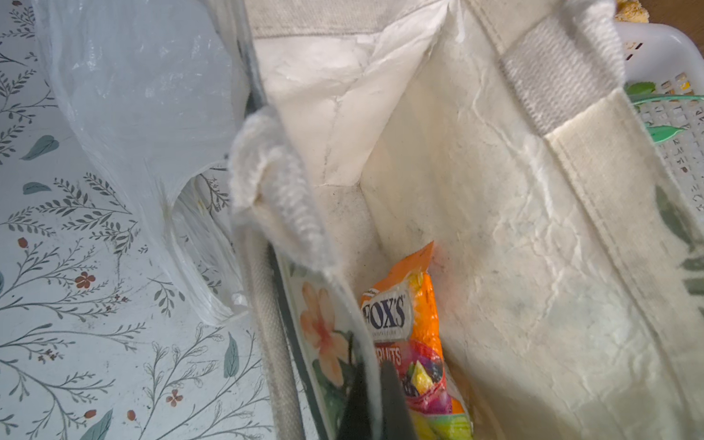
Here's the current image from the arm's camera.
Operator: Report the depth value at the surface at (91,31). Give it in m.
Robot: ~0.225m
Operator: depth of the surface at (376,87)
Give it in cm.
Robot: ~16.3cm
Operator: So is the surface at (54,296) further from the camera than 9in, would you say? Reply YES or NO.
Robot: YES
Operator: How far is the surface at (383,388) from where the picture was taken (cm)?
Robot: ~8.3cm
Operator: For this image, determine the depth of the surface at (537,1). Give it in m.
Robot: ~0.106m
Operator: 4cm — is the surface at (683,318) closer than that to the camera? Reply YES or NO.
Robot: NO
